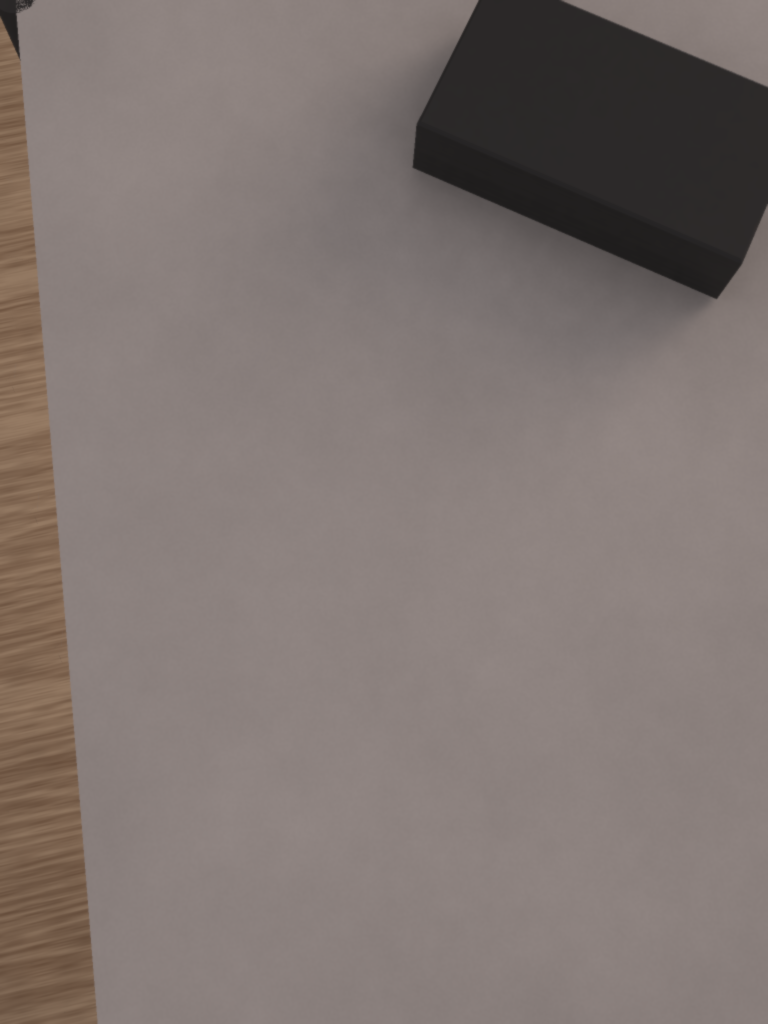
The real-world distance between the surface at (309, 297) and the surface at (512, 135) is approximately 6 cm.
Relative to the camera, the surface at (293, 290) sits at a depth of 32 cm.
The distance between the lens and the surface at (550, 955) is 29 cm.
